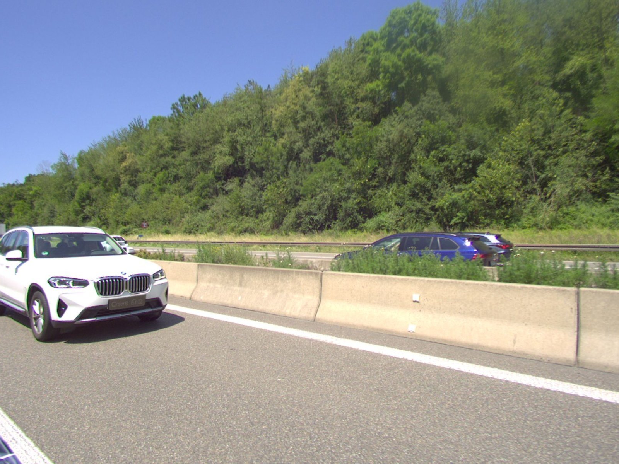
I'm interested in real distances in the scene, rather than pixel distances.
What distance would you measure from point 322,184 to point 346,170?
321cm

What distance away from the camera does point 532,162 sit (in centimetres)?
3090

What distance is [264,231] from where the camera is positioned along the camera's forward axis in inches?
1802

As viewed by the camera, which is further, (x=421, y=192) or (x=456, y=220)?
(x=421, y=192)

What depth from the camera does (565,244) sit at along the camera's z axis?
848cm

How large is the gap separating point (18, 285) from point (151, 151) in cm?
7610

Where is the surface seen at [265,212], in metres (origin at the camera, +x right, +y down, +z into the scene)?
(-5.76, -2.44, 49.56)

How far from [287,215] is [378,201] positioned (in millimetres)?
11143

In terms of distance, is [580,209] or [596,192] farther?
[596,192]

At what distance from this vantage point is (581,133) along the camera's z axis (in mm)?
32131

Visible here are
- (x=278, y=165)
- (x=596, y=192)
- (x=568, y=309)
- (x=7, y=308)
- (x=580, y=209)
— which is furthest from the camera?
(x=278, y=165)

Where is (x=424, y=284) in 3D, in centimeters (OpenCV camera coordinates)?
(159, 72, 554)

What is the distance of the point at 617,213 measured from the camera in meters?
26.4

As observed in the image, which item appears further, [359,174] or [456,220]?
[359,174]

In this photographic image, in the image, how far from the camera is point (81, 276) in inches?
246

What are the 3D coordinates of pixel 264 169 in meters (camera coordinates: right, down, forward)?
(-6.57, -8.65, 55.02)

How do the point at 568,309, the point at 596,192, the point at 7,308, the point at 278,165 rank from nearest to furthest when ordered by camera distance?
the point at 568,309 → the point at 7,308 → the point at 596,192 → the point at 278,165

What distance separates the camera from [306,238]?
3538 cm

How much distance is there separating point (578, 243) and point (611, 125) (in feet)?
77.0

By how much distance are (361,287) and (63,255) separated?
563cm

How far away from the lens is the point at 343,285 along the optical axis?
6.33 m

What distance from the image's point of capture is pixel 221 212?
5136 cm

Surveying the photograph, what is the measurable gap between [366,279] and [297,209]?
111 feet
